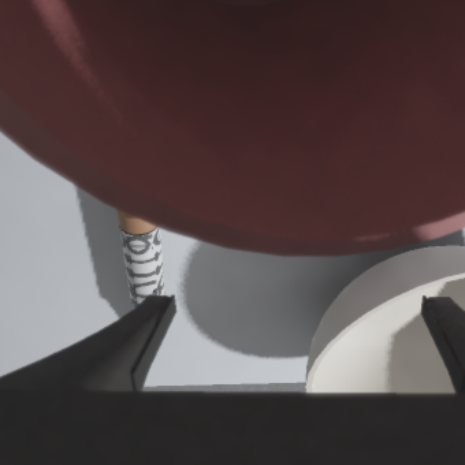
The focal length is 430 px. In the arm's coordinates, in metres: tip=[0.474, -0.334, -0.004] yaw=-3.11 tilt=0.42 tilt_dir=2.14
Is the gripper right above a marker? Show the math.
Marker: pixel (141, 257)
Where the gripper would land: (250, 134)
Gap right in the picture ≈ -0.048 m
Gap up in the picture ≈ -0.039 m
Picture right, in the arm's axes = (cos(yaw), sin(yaw)) = (cos(-3.11), sin(-3.11)) = (-1.000, -0.032)
Picture up, in the arm's axes = (-sin(yaw), cos(yaw)) = (0.032, -1.000)
Move = gap right × picture right + gap up × picture up = -0.048 × (-1.000, -0.032) + (-0.039) × (0.032, -1.000) = (0.047, 0.041) m
Goal = tip + move = (0.474, -0.334) + (0.047, 0.041) = (0.521, -0.293) m
Length of the move = √(0.047² + 0.041²) = 0.062 m
Lined up (within 0.02 m)? 0.062 ≥ 0.02, so no
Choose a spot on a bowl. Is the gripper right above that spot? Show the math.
Bowl: pixel (401, 330)
Where the gripper would land: (250, 134)
Gap right in the picture ≈ 0.082 m
Gap up in the picture ≈ -0.146 m
Picture right, in the arm's axes = (cos(yaw), sin(yaw)) = (cos(-3.11), sin(-3.11)) = (-1.000, -0.032)
Picture up, in the arm's axes = (-sin(yaw), cos(yaw)) = (0.032, -1.000)
Move = gap right × picture right + gap up × picture up = 0.082 × (-1.000, -0.032) + (-0.146) × (0.032, -1.000) = (-0.087, 0.143) m
Goal = tip + move = (0.474, -0.334) + (-0.087, 0.143) = (0.387, -0.191) m
Length of the move = √((-0.087)² + 0.143²) = 0.167 m
Lined up (within 0.02 m)? 0.167 ≥ 0.02, so no
